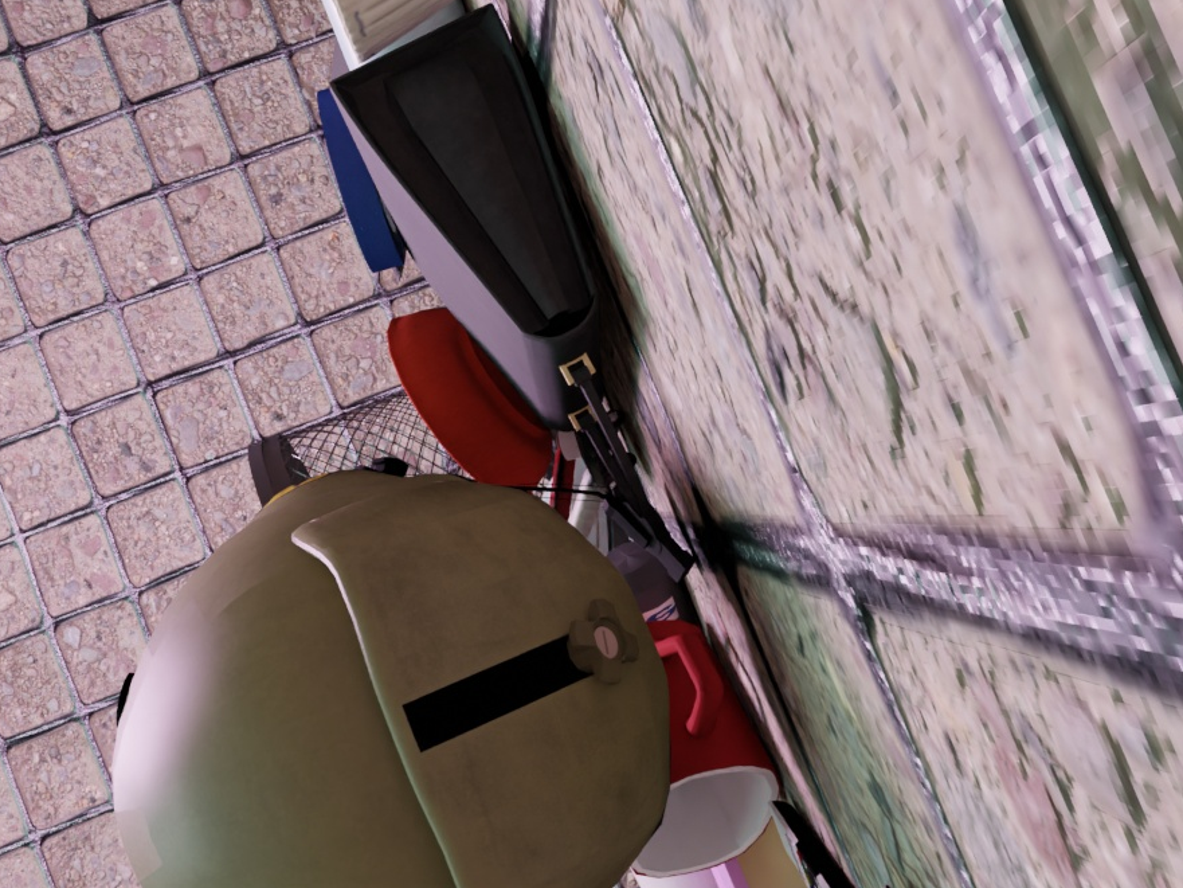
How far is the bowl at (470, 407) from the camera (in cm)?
66.4
